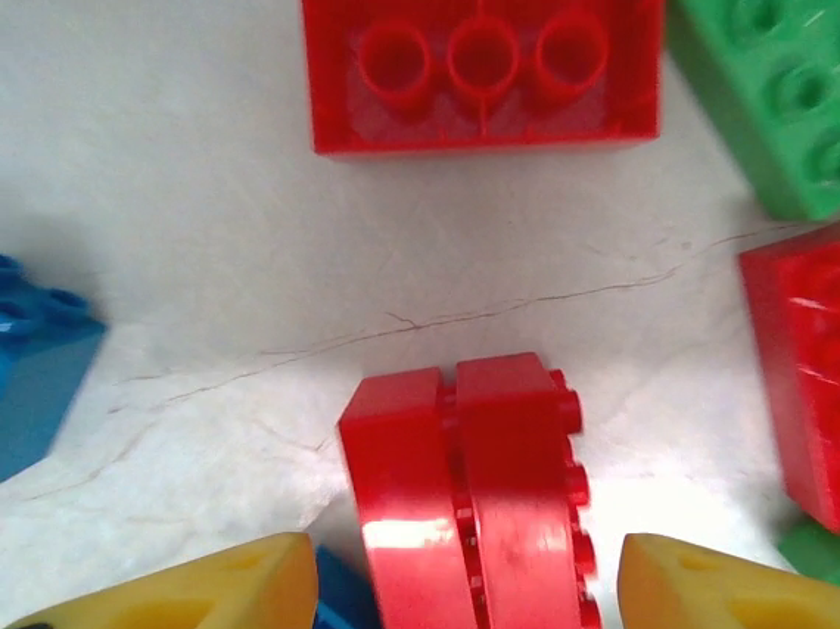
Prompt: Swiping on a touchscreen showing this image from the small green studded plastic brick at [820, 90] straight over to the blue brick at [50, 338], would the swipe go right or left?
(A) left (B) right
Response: (A)

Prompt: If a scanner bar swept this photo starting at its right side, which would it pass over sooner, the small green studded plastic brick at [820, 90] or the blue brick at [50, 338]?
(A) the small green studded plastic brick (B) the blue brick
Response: (A)

